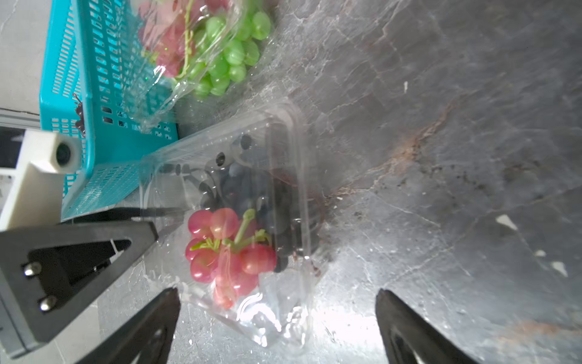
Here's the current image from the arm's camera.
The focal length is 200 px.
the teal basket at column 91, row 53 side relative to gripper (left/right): Left
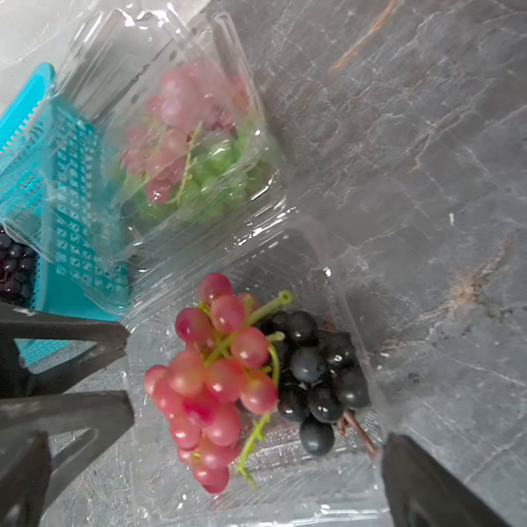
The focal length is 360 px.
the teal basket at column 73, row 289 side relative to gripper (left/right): Left
